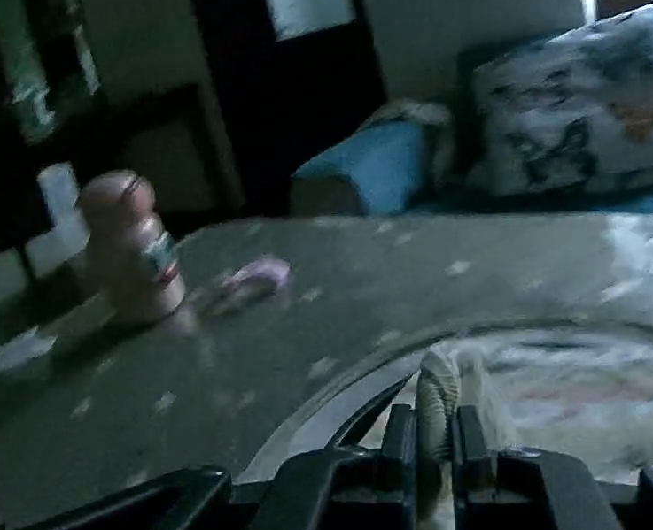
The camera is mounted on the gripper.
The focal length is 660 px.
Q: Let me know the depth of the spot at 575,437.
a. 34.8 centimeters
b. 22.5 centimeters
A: a. 34.8 centimeters
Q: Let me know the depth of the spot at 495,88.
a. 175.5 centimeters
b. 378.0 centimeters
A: a. 175.5 centimeters
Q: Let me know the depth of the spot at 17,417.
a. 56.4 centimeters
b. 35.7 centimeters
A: a. 56.4 centimeters
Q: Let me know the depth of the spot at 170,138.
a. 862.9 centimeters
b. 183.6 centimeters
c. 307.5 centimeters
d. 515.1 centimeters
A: c. 307.5 centimeters
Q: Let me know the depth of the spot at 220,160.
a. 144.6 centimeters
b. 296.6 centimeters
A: b. 296.6 centimeters
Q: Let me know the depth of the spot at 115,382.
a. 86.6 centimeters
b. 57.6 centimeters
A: b. 57.6 centimeters
